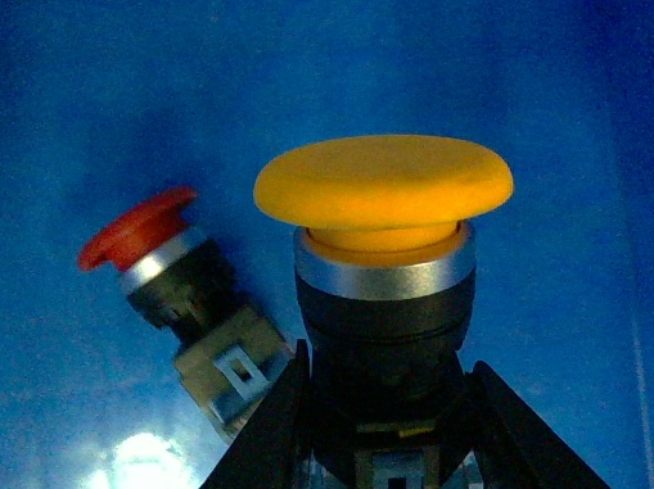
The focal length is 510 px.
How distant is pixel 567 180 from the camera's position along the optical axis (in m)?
0.21

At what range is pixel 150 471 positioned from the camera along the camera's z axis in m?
0.18

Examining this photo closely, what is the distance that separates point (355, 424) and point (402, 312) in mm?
19

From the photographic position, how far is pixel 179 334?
15.8cm

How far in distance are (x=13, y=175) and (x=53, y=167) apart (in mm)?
14

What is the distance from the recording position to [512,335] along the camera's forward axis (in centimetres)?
19.6

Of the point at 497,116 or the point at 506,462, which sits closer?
the point at 506,462

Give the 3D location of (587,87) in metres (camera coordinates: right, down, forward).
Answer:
(0.109, -0.065, 0.210)

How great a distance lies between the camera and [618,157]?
0.20 metres

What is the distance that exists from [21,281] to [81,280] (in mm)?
20

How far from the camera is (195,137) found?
194mm

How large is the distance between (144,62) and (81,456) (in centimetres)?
14.4

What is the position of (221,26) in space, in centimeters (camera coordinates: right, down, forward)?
(-4.0, -8.3, 19.9)

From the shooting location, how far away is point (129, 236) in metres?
0.15

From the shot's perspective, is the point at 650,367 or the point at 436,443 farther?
the point at 650,367

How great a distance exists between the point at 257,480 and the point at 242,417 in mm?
83

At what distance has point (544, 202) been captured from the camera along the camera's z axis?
0.20 meters

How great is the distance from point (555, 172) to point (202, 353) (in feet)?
0.51

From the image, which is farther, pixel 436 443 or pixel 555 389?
pixel 555 389

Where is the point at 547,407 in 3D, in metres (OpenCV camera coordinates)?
(0.087, 0.064, 0.195)

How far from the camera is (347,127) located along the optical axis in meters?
0.20
